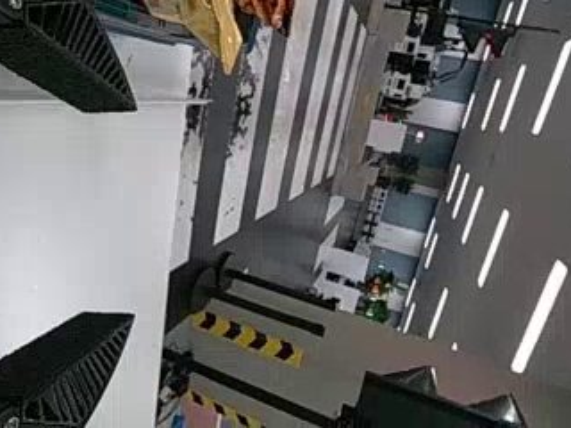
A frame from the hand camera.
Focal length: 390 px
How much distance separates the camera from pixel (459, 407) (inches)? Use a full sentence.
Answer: Pixel (459, 407) is at a depth of 62.4 in.
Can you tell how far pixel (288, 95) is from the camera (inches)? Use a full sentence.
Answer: Along the camera's viewing axis, pixel (288, 95) is 129.8 in out.
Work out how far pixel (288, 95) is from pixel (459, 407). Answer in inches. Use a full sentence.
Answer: distance from pixel (288, 95) to pixel (459, 407) is roughly 101.4 in
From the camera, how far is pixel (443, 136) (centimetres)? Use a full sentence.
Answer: Looking through the camera, pixel (443, 136) is about 1420.5 cm away.
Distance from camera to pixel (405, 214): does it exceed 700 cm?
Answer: yes
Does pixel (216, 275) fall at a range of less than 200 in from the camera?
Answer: yes
